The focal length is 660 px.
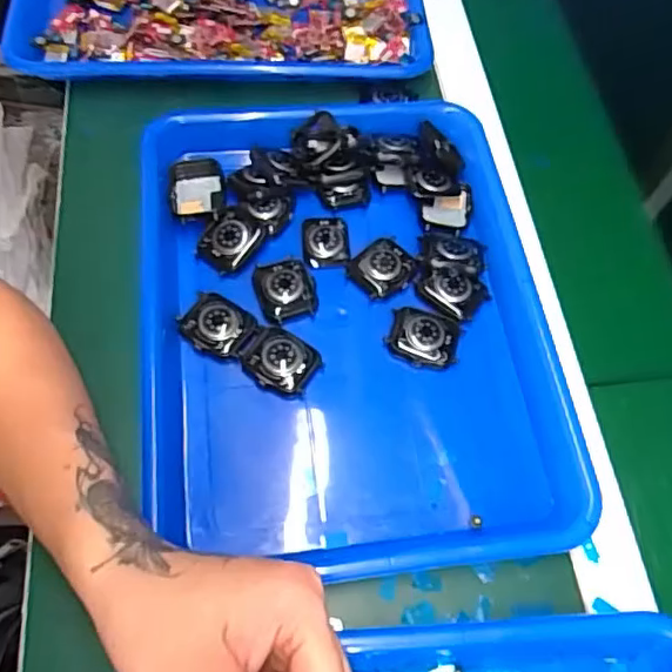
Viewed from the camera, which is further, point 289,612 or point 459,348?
point 459,348

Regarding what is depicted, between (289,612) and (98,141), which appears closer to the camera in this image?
(289,612)

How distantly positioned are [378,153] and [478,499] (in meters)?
0.253

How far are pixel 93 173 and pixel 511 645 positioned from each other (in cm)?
45.0

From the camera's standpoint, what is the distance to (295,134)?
488 millimetres

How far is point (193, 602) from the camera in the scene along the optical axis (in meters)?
0.248

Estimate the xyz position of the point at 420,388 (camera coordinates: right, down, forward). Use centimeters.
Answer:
(5.3, 3.3, 41.7)

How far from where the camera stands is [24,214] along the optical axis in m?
0.714

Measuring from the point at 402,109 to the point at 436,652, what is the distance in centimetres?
36.8

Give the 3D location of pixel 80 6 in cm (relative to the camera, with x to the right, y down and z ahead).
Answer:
(-21.0, -27.1, 54.0)

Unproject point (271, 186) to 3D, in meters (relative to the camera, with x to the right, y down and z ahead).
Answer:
(-0.045, -0.104, 0.458)

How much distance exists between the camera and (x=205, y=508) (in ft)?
1.225

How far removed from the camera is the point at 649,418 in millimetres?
420

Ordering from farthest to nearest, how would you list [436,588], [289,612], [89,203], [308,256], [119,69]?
1. [89,203]
2. [119,69]
3. [308,256]
4. [436,588]
5. [289,612]

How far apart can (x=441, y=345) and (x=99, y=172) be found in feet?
1.022

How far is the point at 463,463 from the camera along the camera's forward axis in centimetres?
39.4

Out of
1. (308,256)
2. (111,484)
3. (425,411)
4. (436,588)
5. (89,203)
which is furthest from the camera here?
(89,203)

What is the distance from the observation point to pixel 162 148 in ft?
1.512

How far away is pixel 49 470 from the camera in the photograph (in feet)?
0.977

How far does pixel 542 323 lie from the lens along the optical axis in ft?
1.379

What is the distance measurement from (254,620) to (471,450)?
19.3 cm

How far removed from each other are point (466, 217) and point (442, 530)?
222 millimetres

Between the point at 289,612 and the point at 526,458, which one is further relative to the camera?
the point at 526,458
